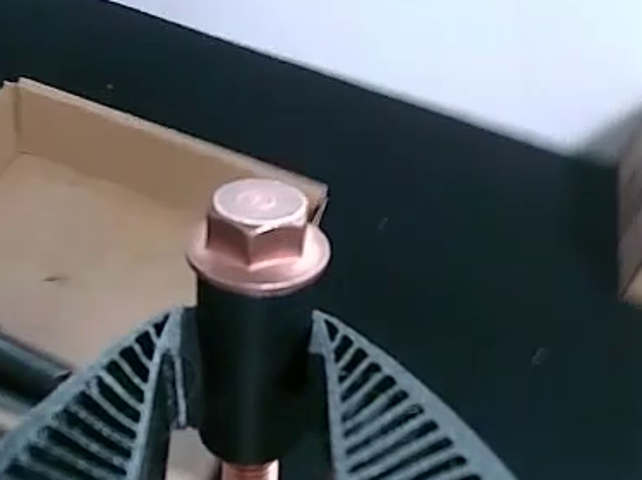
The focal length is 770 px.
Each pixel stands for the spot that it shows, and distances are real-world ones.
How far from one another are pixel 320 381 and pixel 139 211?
27.4 cm

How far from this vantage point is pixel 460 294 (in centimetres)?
39.4

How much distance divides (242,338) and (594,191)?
0.400 m

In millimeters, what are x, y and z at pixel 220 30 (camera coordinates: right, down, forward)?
(-66, -139, 505)

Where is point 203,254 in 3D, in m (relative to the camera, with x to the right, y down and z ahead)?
(-0.019, 0.002, 0.124)

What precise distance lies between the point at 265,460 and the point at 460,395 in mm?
226

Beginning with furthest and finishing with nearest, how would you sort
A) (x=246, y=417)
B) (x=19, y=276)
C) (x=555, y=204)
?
(x=555, y=204) > (x=19, y=276) > (x=246, y=417)

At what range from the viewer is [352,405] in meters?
0.108

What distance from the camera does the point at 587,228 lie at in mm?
452

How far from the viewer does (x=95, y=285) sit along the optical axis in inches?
13.45

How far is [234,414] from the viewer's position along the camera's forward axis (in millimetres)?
134

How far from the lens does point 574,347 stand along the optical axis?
1.270 ft

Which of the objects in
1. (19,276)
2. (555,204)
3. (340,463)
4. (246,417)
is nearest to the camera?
(340,463)

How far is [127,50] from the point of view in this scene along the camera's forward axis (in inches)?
18.74

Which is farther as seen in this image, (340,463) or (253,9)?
(253,9)

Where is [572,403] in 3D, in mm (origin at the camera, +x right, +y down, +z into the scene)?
(115, 75, 363)

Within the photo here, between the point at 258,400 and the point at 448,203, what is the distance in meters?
0.323

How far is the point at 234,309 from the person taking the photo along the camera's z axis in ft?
0.396

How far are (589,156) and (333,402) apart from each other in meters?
0.434

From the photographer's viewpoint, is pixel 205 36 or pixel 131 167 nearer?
pixel 131 167

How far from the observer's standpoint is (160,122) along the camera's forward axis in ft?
1.431

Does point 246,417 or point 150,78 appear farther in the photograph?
point 150,78

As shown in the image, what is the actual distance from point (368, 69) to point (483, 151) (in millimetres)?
91
